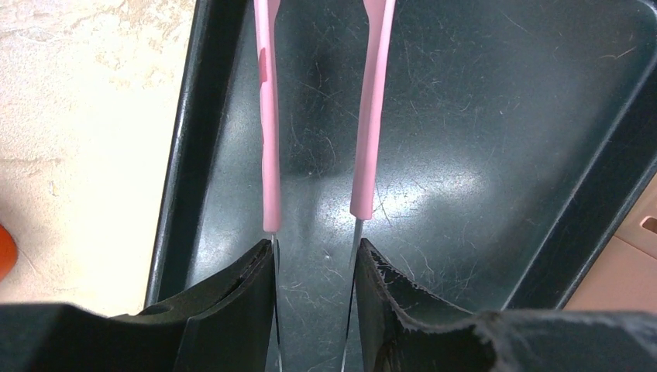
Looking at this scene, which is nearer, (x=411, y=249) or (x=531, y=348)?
(x=531, y=348)

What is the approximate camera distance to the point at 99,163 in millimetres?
171

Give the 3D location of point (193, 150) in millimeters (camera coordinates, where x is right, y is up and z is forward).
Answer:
(-67, 18, 158)

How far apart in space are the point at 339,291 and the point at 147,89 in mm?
157

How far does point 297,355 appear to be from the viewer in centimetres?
23.0

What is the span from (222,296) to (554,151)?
7.81 inches

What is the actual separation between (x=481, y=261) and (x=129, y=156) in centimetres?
21.7

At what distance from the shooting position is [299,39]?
0.159 meters

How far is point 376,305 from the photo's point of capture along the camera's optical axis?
82mm

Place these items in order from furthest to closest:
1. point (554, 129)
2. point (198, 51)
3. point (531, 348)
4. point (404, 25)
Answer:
point (554, 129), point (404, 25), point (198, 51), point (531, 348)

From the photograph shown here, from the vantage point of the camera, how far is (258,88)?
0.165 metres

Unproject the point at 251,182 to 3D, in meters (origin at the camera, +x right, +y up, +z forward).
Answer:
(-0.045, 0.004, 0.182)

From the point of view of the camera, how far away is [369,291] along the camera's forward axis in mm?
95

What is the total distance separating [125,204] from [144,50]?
0.082 meters

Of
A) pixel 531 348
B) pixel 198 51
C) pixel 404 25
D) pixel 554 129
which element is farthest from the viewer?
pixel 554 129

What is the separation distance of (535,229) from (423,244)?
0.074 metres

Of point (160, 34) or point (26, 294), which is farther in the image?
point (26, 294)

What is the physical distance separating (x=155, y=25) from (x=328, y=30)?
0.080 metres

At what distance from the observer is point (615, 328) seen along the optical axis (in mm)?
32

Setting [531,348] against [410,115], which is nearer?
[531,348]

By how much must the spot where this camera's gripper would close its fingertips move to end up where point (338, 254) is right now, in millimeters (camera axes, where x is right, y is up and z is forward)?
(11, -15, 56)

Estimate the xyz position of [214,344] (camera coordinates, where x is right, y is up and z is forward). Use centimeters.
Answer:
(-2.3, -3.0, 6.4)

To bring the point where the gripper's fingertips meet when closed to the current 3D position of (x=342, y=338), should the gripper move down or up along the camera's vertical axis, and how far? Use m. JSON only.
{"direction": "down", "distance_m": 0.078}

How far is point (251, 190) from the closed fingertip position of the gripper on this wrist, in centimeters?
5.7

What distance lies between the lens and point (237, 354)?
0.081 m

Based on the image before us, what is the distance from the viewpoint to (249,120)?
0.170 m

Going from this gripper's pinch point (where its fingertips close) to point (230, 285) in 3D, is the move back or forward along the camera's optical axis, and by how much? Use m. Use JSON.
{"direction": "back", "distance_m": 0.059}
